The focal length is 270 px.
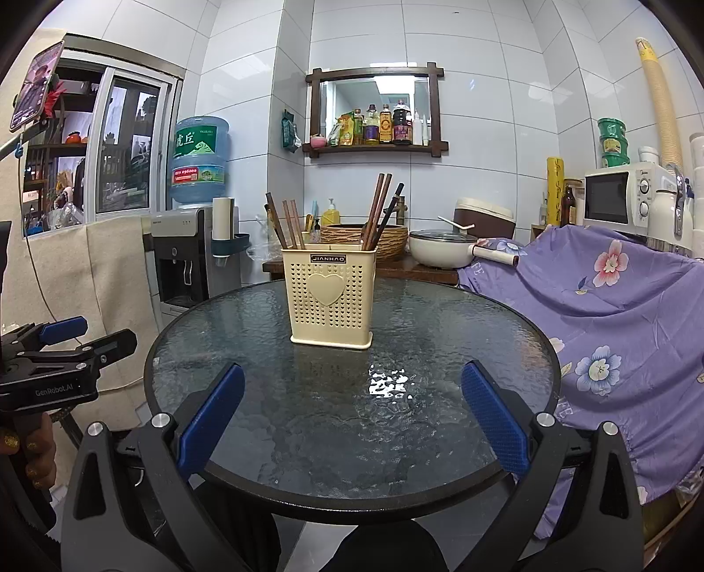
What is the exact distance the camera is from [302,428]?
251mm

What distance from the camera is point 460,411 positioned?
0.271m

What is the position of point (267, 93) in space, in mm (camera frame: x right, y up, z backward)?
(-387, 869, -972)

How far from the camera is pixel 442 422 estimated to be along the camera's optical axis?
0.839 feet

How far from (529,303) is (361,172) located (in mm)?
1053

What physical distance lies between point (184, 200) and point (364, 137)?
3.017 feet

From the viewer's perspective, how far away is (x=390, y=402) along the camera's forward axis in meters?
0.296

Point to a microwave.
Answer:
(624, 198)

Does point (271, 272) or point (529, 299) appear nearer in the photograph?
point (529, 299)

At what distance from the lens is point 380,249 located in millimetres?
1051

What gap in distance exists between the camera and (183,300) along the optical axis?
41.28 inches

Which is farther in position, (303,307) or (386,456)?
(303,307)

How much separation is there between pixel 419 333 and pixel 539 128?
1.455m

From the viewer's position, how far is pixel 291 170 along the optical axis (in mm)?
1291

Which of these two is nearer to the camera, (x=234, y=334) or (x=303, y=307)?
(x=303, y=307)

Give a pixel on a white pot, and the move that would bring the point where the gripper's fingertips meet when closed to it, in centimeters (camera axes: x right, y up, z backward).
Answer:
(442, 253), offset (33.1, 15.0, -82.4)

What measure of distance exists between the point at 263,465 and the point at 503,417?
216 mm

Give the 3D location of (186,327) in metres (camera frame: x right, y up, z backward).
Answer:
(-0.339, -0.088, -0.476)

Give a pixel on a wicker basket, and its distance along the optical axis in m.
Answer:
[346,235], 1.038 m

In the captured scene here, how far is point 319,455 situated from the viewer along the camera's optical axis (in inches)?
8.54
